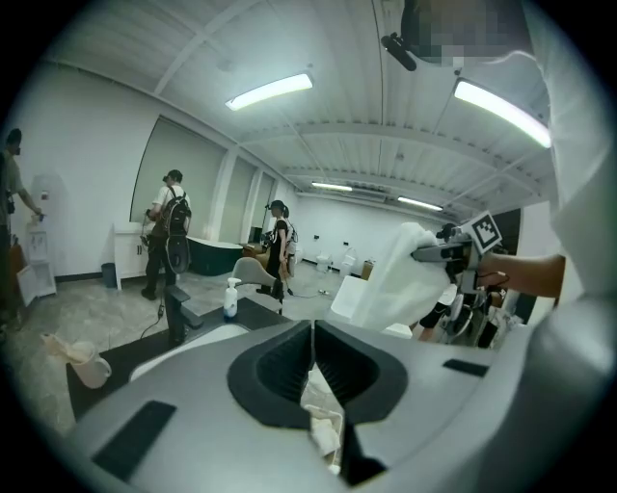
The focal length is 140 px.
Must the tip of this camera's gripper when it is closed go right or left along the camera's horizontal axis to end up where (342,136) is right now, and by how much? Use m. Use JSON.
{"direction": "right", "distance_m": 0.484}

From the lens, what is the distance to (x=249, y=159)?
3.067 m

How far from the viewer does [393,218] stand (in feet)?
13.806

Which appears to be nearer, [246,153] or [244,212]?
[246,153]

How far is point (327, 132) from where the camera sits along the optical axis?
73.74 inches

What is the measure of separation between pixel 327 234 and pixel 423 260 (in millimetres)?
4619

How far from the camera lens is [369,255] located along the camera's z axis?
4.499m

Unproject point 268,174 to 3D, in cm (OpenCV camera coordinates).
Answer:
(-120.4, -209.6, 385.0)

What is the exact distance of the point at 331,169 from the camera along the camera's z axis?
3519 millimetres

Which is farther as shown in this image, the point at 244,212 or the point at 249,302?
the point at 244,212

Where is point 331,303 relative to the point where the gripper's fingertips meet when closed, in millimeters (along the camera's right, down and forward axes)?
(370, 978, 2426)

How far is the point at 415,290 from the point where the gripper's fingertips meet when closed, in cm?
23.0

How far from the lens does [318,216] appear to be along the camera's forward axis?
4.860m

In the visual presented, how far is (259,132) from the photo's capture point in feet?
7.586

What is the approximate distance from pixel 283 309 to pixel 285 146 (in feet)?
10.438

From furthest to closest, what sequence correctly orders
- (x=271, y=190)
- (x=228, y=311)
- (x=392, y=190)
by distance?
(x=271, y=190), (x=392, y=190), (x=228, y=311)

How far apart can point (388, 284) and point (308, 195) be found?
483.4cm

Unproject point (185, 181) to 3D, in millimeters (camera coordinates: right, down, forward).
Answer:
(-2280, -1208, 2043)

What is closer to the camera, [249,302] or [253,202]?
[249,302]

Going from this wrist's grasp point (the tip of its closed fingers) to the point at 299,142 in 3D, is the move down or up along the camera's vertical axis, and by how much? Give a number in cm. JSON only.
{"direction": "up", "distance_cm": 214.1}

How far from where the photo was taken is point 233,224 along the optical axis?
335.2 centimetres

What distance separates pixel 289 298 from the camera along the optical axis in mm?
2366

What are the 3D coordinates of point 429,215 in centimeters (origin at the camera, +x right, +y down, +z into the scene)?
(368.4, -99.8, 371.7)

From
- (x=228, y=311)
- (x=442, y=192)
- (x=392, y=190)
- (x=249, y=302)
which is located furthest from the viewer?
(x=392, y=190)

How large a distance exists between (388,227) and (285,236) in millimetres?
3680

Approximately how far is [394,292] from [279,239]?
1848 millimetres

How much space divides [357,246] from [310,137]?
135.35 inches
